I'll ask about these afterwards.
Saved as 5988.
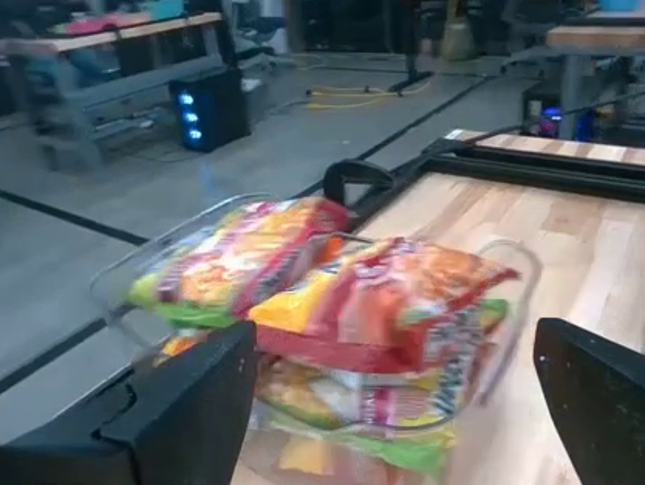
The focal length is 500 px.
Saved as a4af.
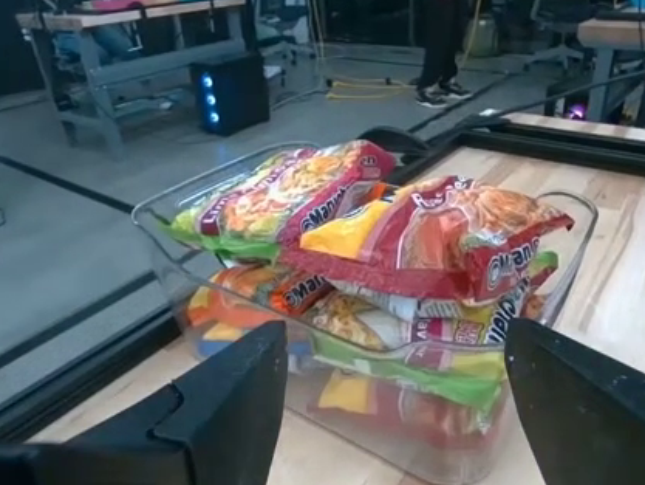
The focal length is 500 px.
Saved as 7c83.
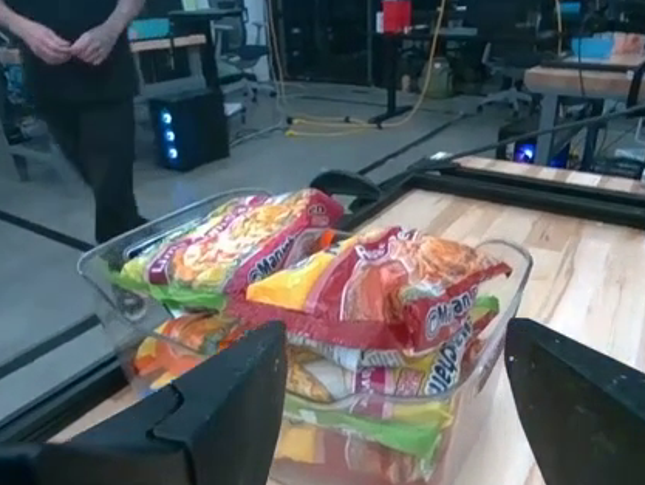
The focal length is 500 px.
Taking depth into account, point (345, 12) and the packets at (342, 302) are 220.1 inches apart.
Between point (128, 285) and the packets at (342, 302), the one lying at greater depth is point (128, 285).
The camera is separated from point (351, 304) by 9.6 inches.
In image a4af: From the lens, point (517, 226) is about 10.2 inches away.
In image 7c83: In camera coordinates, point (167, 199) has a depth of 126.5 inches.
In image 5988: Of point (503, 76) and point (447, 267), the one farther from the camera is point (503, 76).
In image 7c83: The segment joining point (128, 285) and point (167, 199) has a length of 118.6 inches.
